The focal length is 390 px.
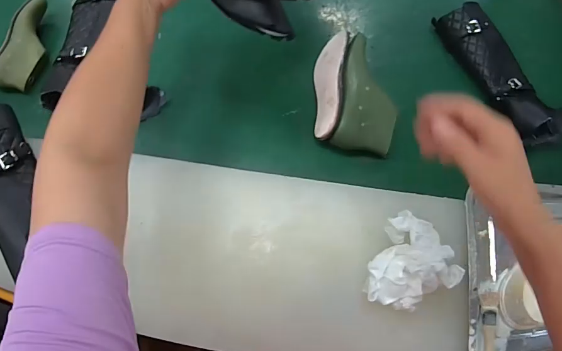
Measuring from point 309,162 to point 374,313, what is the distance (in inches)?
9.66

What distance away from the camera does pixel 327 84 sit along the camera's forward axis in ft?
2.01

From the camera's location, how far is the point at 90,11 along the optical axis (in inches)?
24.83

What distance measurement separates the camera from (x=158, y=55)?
0.67 m

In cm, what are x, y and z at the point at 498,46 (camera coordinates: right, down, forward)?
(43.2, -24.9, 64.9)

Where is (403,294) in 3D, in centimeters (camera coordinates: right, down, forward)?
(15.2, 14.9, 45.3)

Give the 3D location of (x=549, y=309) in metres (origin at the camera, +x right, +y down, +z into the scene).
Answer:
(0.250, 0.128, 0.282)

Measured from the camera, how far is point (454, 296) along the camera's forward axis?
474 mm

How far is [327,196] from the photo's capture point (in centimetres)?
54.1

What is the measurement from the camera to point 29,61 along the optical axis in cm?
60.7

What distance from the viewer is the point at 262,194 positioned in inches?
21.20

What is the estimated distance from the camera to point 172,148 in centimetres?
60.3

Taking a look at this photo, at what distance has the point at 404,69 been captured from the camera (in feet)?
2.14
